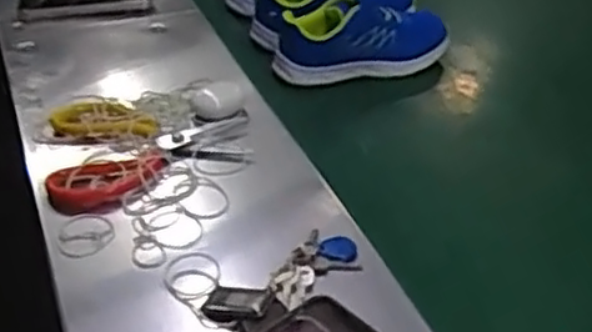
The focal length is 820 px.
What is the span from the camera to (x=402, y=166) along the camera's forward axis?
92.1cm

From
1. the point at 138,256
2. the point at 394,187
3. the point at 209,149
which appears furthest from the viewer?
the point at 394,187

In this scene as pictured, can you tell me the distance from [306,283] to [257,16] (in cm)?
47.6

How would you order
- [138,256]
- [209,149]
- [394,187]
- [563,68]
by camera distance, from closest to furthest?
[138,256]
[209,149]
[394,187]
[563,68]

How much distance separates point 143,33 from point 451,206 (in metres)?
0.417

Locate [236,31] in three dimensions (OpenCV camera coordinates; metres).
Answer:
(-0.076, -0.172, 1.051)

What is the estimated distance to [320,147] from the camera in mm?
922

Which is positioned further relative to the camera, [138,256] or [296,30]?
[296,30]

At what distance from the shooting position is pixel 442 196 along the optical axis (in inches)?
35.40

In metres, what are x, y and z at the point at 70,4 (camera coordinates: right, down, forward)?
(-0.277, -0.199, 1.007)

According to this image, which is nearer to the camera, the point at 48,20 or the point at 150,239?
the point at 150,239

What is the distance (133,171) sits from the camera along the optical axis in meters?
0.721

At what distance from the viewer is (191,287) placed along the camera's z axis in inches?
24.26

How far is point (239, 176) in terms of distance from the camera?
0.743m

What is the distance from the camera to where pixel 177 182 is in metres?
0.731

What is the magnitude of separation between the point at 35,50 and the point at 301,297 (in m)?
0.491

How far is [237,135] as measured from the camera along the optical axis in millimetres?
800

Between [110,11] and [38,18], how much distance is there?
0.086 m

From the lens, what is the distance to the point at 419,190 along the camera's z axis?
906 millimetres

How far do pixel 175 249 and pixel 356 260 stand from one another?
0.144 m

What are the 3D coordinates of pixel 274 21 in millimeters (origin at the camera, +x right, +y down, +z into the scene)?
(-25, -163, 925)

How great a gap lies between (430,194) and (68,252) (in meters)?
0.414

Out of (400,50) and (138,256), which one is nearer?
(138,256)
